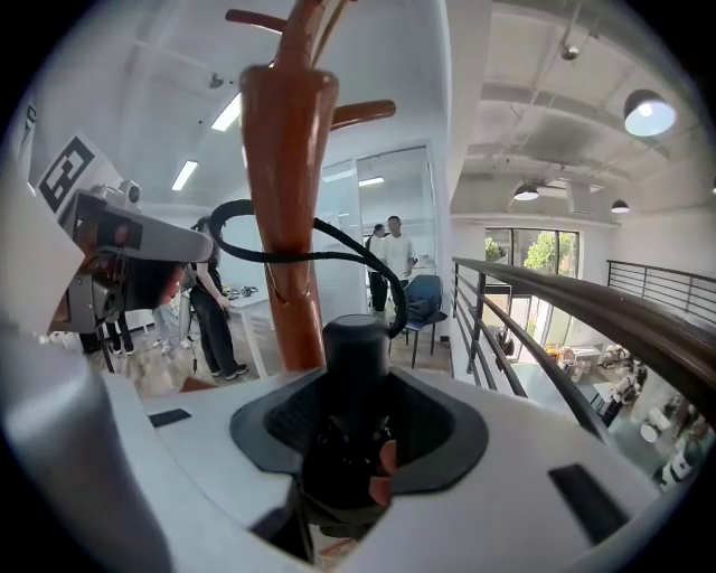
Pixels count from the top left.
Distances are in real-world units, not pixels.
As the crow flies, pixel (444, 155) to pixel (424, 199) is 0.61 meters.
As the crow flies, pixel (422, 163) to pixel (338, 198) is 1.22 meters.
As the crow flies, pixel (499, 184) to pixel (473, 355) is 5.06 meters.
Pixel (352, 137) lies at roughly 1.94 meters from the camera.
